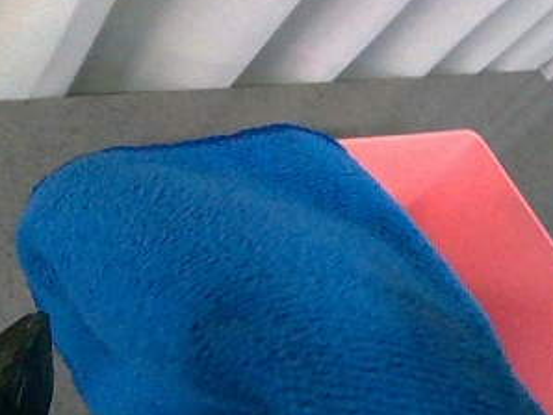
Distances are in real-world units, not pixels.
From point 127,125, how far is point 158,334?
477mm

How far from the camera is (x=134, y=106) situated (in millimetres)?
596

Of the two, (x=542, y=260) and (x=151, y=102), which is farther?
(x=151, y=102)

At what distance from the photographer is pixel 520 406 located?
0.115 meters

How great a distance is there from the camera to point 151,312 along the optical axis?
0.122 metres

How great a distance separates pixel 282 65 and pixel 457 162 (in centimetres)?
19.2

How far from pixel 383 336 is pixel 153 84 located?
50.2cm

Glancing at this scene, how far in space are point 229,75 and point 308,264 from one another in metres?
0.514

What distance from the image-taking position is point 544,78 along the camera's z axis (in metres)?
1.055

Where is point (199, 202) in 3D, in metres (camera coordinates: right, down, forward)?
(-0.014, -0.001, 0.134)

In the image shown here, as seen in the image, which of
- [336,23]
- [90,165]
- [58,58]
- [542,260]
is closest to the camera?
[90,165]

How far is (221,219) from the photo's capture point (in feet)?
0.429

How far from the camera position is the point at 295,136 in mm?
162

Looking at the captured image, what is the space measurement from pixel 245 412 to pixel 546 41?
0.942 meters

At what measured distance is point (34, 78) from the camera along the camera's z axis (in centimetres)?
46.8

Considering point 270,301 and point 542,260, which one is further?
point 542,260

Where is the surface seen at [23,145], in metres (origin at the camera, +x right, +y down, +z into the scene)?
(-0.176, -0.043, 0.513)

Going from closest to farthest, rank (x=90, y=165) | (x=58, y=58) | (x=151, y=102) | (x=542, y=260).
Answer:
(x=90, y=165) → (x=58, y=58) → (x=542, y=260) → (x=151, y=102)

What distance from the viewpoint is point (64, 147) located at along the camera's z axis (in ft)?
1.744

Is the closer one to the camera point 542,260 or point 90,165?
point 90,165

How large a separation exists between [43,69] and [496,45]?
59.0 cm

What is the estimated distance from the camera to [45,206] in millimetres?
138

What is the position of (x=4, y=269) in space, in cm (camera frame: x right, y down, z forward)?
(-16.2, 3.7, 44.3)
